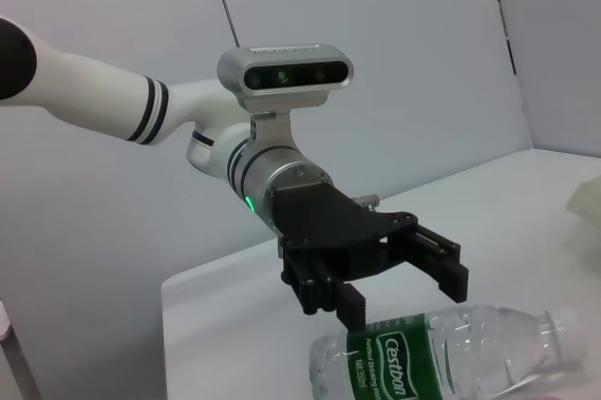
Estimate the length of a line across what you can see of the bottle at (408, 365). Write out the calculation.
Physical span ≈ 18.8 cm
Edges: (313, 385), (582, 331)
Span in pixels = √((582 − 313)² + (385 − 331)²) = 274 px
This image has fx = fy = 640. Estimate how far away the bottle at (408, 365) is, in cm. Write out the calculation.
Distance = focal length × physical span ÷ span in pixels = 640 × 18.8 ÷ 274 = 43.9 cm
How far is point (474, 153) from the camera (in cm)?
101.6
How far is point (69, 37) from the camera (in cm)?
83.8
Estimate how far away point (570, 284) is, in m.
0.54
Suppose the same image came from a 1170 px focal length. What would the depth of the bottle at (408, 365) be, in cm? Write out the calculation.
Distance = focal length × physical span ÷ span in pixels = 1170 × 18.8 ÷ 274 = 80.3 cm
